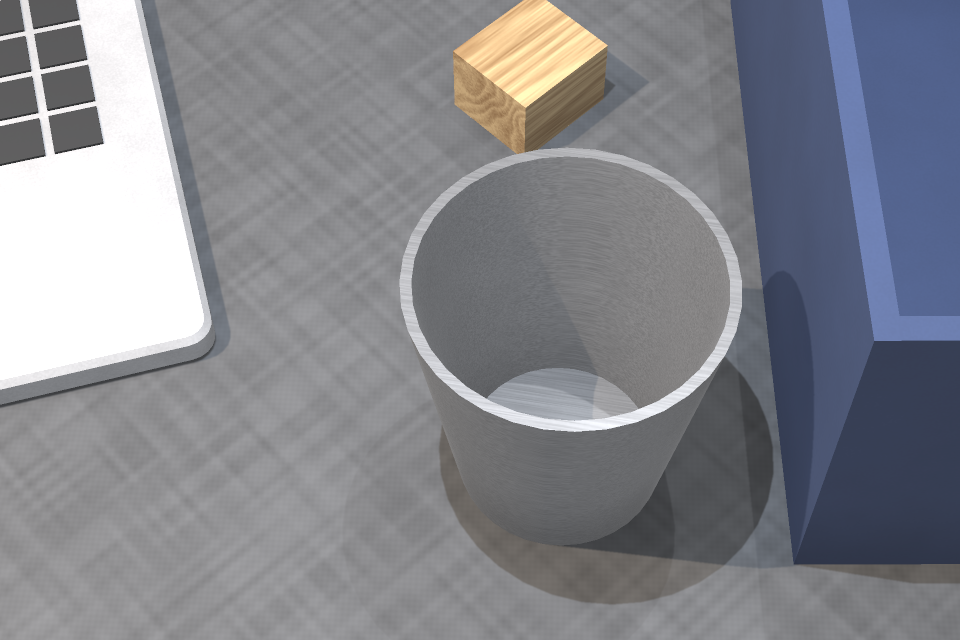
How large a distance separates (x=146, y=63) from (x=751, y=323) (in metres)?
0.22

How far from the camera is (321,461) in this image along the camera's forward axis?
1.610ft

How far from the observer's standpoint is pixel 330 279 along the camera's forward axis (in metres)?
0.53

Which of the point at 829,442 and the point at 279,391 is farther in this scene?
the point at 279,391

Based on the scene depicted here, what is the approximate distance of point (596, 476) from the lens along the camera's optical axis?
42.3cm

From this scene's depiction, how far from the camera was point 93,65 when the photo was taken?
560mm

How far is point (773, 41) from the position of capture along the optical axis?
1.643 ft

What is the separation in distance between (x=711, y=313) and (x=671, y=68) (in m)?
0.17

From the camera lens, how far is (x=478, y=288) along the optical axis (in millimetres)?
462

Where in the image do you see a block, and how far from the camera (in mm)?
(529, 75), 537 mm

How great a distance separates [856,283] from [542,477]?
0.09 m

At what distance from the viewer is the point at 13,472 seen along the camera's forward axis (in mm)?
489

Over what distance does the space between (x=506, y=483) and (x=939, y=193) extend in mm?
195

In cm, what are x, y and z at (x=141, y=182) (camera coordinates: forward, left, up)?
(53.3, 10.9, 4.4)

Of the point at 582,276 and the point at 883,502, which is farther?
the point at 582,276

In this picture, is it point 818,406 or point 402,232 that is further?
point 402,232

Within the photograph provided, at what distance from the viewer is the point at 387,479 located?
487 millimetres

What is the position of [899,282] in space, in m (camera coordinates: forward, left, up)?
(0.520, -0.132, 0.012)
